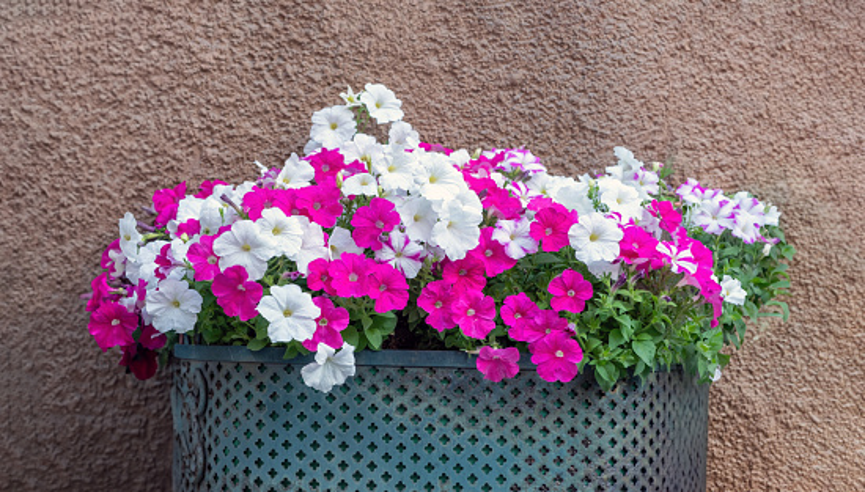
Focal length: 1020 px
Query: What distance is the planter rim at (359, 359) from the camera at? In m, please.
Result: 1.062 metres
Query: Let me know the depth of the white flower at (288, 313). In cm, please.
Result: 101.3 centimetres
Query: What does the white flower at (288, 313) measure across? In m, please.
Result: 0.062 metres
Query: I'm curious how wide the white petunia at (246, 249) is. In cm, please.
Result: 6.1 centimetres
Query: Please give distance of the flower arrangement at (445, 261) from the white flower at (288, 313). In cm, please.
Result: 17.9 centimetres
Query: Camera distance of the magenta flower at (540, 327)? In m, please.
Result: 1.045 metres
